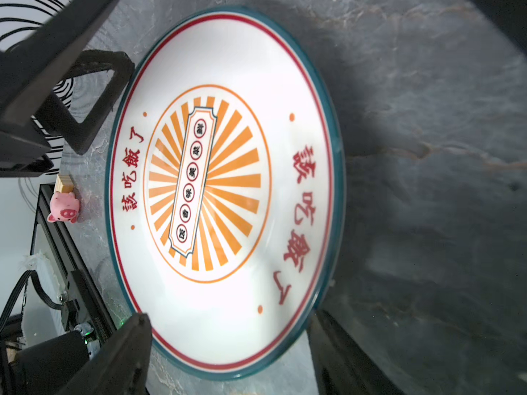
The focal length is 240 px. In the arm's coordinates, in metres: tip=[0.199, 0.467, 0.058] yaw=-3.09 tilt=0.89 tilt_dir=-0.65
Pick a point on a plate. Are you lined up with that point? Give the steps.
Plate: pixel (225, 171)
Going straight down, the gripper lands at: (269, 300)
Offset right in the picture ≈ -0.034 m
Offset up in the picture ≈ 0.061 m
Picture right, in the arm's axes = (cos(yaw), sin(yaw)) = (cos(-3.09), sin(-3.09)) = (-0.999, -0.052)
Picture up, in the arm's axes = (-sin(yaw), cos(yaw)) = (0.052, -0.999)
Move = offset right × picture right + offset up × picture up = -0.034 × (-0.999, -0.052) + 0.061 × (0.052, -0.999) = (0.037, -0.059) m
New position = tip + move = (0.199, 0.467) + (0.037, -0.059) = (0.236, 0.408) m
Distance to move = √(0.037² + (-0.059)²) = 0.070 m
Lined up (within 0.02 m)? 0.070 ≥ 0.02, so no
